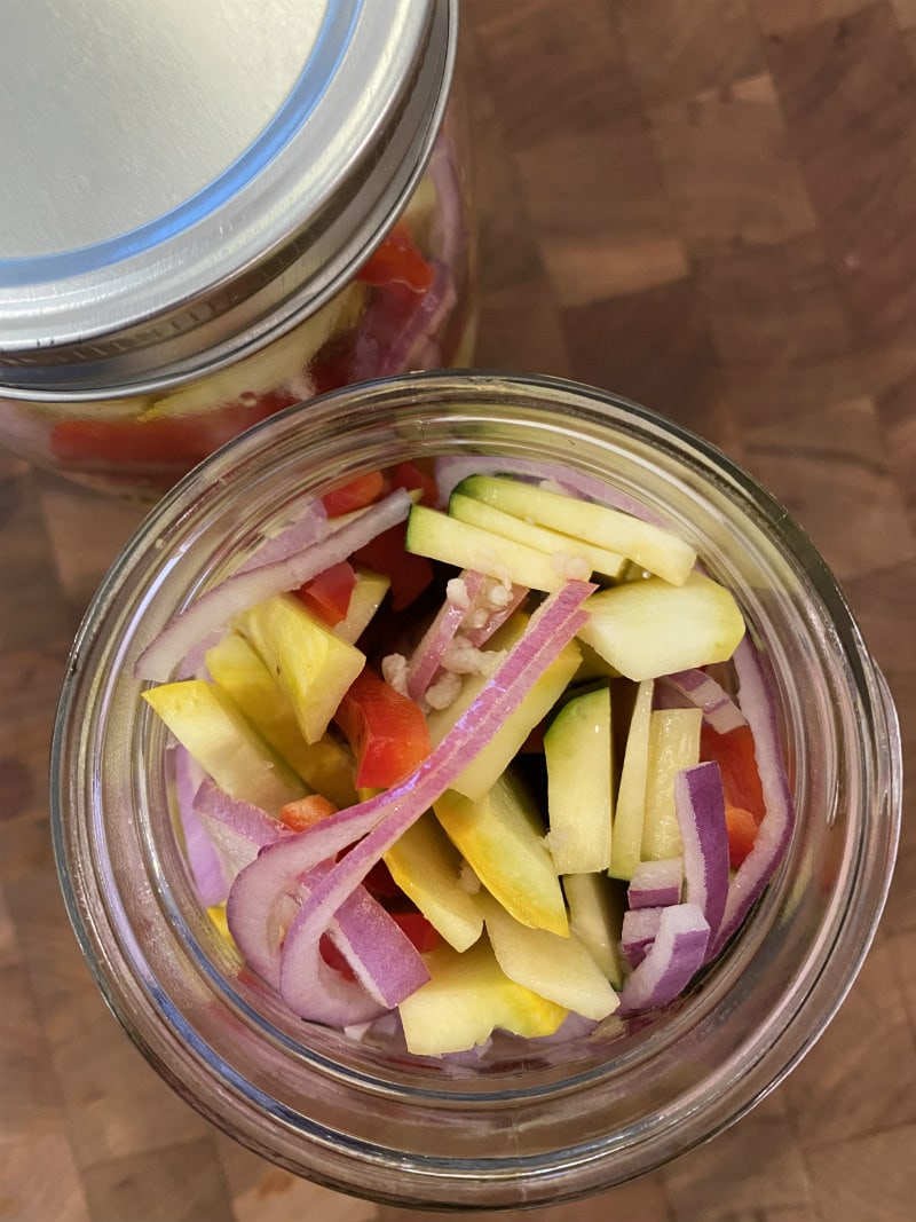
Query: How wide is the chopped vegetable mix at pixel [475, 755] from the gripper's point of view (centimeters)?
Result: About 7.4 cm
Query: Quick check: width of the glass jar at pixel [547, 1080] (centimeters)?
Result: About 9.5 cm
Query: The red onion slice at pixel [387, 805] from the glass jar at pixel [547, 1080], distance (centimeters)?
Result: About 4.2 cm
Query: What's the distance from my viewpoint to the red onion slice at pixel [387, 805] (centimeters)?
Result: About 17.3 cm
